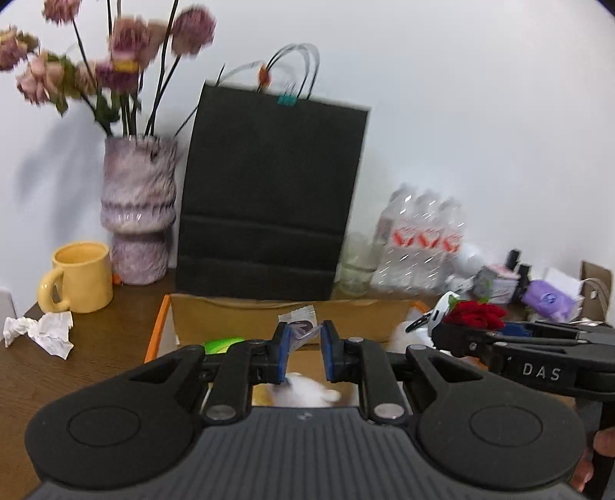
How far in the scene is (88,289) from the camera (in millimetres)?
306

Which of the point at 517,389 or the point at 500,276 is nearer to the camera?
the point at 517,389

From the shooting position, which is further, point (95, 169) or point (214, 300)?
point (95, 169)

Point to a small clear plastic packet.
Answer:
(299, 327)

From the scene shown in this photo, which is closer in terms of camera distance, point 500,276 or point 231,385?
point 231,385

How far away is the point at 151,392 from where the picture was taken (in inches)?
2.37

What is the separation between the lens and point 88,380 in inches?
8.50

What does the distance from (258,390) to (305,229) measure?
0.268m

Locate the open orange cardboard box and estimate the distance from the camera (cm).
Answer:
[158,331], 22.4 cm

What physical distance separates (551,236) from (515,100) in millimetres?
470

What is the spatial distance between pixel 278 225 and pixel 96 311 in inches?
11.84

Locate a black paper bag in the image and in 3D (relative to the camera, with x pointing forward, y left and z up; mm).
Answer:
(268, 192), at (405, 55, 94)

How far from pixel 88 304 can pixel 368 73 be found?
60.7 centimetres

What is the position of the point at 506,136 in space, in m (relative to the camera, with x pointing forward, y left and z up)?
(0.545, -0.500, 0.304)

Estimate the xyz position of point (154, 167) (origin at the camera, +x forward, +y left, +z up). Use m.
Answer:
(0.359, 0.220, 0.131)

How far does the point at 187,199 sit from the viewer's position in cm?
38.2

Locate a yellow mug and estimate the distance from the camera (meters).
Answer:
[78, 277], 0.291 meters

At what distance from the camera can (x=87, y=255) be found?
0.351 metres

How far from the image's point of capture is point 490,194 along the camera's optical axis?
0.595 m

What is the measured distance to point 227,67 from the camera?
16.23 inches

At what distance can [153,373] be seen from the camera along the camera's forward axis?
74 mm
